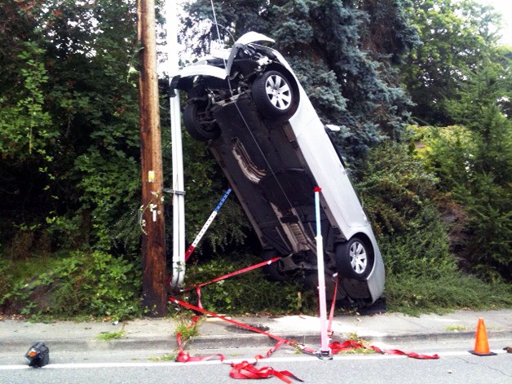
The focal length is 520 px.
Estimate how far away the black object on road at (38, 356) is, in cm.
554.3
